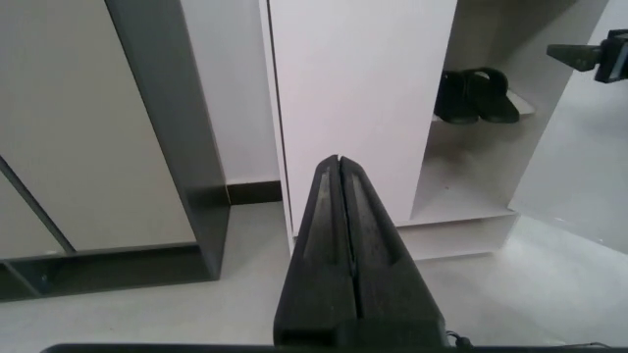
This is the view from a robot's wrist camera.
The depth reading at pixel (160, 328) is 0.647 m.
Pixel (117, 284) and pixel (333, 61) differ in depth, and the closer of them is pixel (333, 61).
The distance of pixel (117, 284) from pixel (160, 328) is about 0.153 m.
